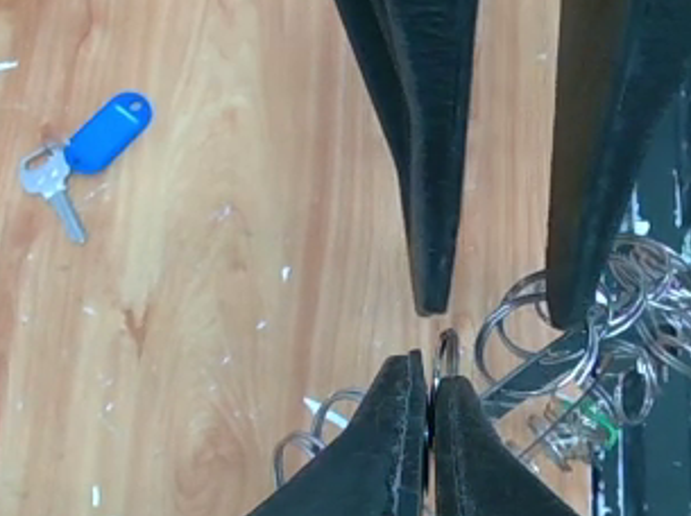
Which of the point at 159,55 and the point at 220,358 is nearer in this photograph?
the point at 220,358

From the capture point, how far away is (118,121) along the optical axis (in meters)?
0.44

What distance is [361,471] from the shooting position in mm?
95

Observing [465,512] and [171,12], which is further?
[171,12]

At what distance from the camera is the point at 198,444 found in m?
0.39

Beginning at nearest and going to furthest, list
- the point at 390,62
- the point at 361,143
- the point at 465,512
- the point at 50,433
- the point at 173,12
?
the point at 465,512
the point at 390,62
the point at 50,433
the point at 361,143
the point at 173,12

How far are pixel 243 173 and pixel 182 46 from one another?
0.08m

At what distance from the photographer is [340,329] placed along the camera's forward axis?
1.304ft

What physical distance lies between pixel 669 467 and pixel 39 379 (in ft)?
0.91

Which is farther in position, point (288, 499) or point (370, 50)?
point (370, 50)

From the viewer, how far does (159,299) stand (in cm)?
41.1

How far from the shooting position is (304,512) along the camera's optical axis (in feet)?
0.28

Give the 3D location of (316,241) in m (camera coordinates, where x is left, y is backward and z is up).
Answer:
(0.013, -0.412, 0.008)

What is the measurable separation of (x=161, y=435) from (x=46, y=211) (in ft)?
0.40

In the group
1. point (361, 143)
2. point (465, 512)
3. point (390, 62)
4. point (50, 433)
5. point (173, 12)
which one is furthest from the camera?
point (173, 12)

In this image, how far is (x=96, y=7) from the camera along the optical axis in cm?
46.4

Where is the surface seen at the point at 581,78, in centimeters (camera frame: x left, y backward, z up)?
(-4.0, -14.7, 3.0)

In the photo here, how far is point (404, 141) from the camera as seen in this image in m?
0.16

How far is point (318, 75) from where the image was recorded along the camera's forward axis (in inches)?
17.27

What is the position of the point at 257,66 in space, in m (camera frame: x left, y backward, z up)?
(0.043, -0.444, 0.094)

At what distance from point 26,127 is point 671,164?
0.31 metres

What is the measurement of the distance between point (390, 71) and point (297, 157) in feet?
0.87

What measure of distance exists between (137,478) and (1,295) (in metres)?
0.11
